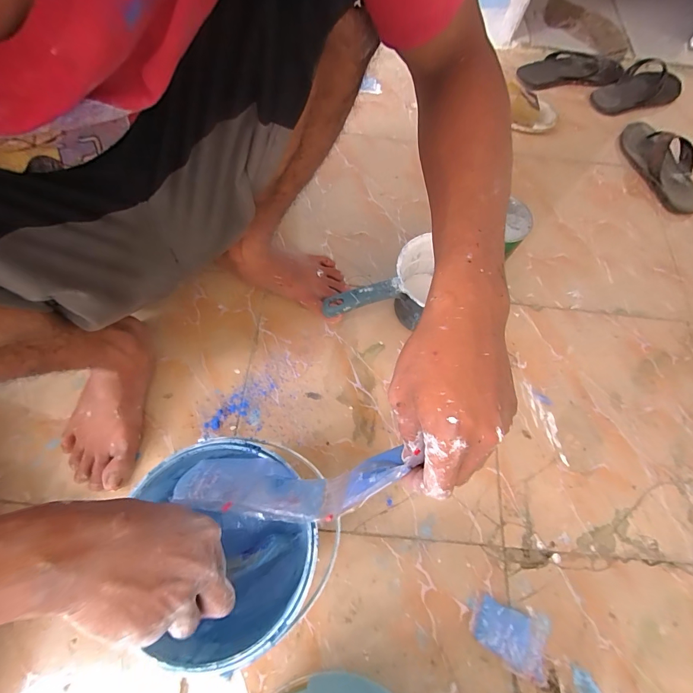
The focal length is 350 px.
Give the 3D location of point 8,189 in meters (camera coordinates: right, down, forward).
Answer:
(-0.255, -0.118, 0.265)

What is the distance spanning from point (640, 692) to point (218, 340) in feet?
2.454

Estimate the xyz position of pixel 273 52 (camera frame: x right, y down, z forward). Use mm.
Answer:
(-56, -224, 267)

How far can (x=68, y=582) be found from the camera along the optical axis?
213 mm

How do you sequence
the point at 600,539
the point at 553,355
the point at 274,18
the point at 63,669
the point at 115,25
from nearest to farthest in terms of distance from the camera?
the point at 115,25, the point at 274,18, the point at 63,669, the point at 600,539, the point at 553,355

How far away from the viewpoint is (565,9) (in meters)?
1.063

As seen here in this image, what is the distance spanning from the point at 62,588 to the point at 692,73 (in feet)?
5.871

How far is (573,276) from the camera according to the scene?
0.696 metres

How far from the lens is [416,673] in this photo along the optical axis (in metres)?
0.434

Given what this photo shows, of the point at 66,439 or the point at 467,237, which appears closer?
the point at 467,237

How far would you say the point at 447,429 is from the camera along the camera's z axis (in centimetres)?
22.4

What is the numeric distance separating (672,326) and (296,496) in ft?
2.485

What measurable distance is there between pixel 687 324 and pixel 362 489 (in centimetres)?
74.9

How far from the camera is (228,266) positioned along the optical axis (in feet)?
2.092

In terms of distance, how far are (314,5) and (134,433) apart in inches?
20.66

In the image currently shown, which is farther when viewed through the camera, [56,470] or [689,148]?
[689,148]

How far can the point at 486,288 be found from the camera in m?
0.243

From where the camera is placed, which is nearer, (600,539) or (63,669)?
(63,669)

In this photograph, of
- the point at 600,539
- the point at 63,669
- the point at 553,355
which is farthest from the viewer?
the point at 553,355

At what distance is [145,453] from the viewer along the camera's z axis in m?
0.511

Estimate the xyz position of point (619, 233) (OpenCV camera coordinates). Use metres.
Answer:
(0.591, -0.245, 0.761)

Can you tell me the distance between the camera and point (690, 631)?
18.39 inches

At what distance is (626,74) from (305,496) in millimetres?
1368
